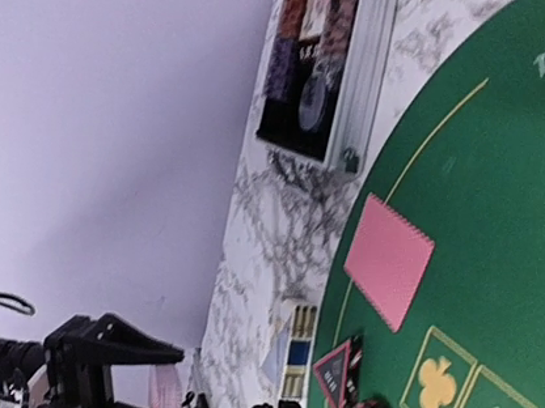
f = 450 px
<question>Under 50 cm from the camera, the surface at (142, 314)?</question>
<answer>No</answer>
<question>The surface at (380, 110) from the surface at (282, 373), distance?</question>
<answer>Measured in 3D, the distance from the surface at (380, 110) to the surface at (282, 373) is 242 mm.</answer>
